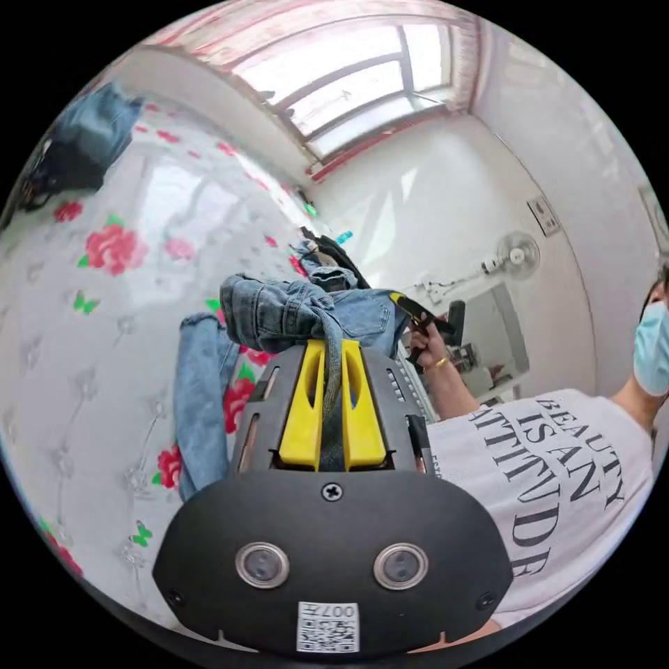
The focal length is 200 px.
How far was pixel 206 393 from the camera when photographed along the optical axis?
0.988 feet

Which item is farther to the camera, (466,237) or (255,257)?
(466,237)

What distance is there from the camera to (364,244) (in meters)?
2.132

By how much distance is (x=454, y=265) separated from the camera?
189.8 cm

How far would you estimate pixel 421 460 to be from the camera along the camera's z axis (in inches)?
2.38

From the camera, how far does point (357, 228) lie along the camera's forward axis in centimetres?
209.5

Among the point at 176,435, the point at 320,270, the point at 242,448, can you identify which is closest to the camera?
the point at 242,448

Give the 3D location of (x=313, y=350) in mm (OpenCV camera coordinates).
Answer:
(-12, 6, 111)

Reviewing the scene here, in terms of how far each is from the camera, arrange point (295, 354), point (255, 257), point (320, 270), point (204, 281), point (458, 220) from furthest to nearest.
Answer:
point (458, 220)
point (320, 270)
point (255, 257)
point (204, 281)
point (295, 354)

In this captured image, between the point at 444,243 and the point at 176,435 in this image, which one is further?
the point at 444,243

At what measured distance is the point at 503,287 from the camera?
1.823 metres

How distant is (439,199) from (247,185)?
199.6 centimetres

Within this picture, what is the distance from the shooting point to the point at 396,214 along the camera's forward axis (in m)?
1.918

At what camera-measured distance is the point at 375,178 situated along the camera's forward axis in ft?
6.000

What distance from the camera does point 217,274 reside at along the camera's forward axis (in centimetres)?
47.4

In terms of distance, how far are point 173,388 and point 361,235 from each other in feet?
7.633

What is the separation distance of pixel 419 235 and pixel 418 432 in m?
2.388

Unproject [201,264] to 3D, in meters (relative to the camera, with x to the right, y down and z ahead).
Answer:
(-0.362, -0.201, 0.431)

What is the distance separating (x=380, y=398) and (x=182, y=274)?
51.4 centimetres

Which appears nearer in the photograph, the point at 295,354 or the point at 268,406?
the point at 268,406

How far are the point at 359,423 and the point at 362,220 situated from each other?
8.052ft

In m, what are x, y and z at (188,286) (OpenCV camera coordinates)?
(-0.346, -0.126, 0.375)

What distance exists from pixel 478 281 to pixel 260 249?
7.479 feet
